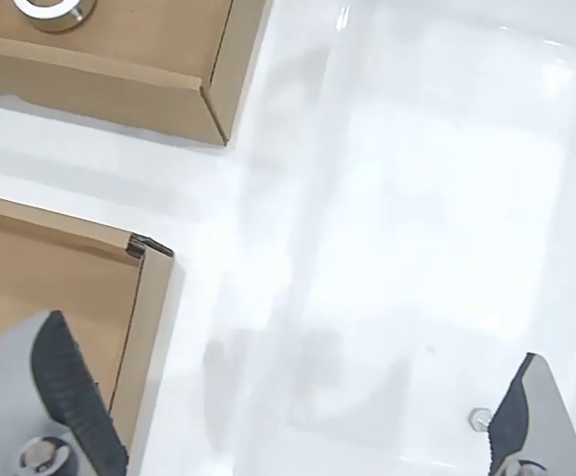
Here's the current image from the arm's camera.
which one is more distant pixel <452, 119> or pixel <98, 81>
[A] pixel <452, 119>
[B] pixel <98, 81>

A

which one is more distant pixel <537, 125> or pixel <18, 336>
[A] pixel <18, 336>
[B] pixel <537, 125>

B

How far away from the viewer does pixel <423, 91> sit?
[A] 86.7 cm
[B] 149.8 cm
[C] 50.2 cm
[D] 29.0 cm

D

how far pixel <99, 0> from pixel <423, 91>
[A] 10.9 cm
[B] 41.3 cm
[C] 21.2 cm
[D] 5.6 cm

C

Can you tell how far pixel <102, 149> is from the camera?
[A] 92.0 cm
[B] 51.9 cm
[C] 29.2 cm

C

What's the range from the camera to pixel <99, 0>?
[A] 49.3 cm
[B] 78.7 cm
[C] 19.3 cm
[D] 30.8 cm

D

